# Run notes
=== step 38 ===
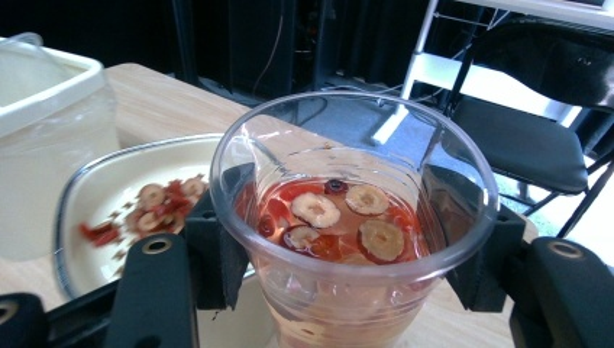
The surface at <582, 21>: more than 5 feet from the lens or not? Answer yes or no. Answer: no
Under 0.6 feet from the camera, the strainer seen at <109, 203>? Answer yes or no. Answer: no
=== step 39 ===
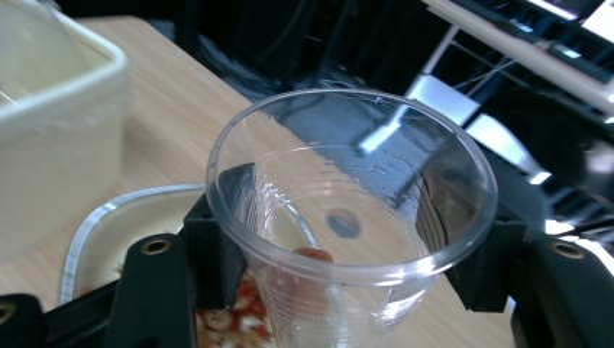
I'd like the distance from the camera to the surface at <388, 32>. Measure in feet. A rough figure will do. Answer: 6 feet or so.
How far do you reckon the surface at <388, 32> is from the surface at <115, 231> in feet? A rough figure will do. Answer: About 7 feet.
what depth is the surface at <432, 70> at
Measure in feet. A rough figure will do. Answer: The depth is 5 feet.
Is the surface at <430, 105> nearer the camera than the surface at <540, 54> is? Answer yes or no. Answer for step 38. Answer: no
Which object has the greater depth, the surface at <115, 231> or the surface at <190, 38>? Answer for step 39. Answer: The surface at <190, 38> sits farther back.
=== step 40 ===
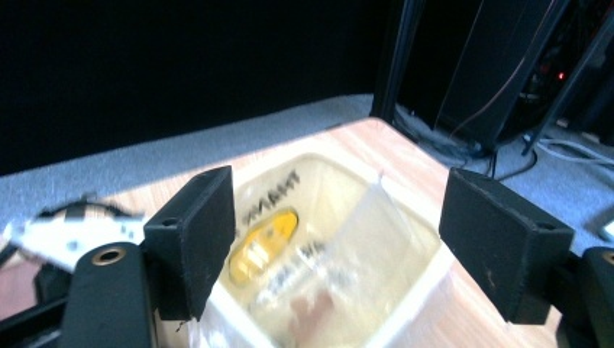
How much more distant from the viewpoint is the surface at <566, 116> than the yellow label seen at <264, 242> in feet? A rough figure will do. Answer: Roughly 5 feet farther from the camera.
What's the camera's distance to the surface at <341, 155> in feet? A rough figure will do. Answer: The depth is 1 foot.
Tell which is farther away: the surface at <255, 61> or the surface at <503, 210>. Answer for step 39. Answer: The more distant is the surface at <255, 61>.
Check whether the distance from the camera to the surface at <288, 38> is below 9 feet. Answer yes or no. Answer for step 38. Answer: yes
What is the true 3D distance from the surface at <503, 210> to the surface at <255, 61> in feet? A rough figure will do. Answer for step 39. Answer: Looks like 5 feet.
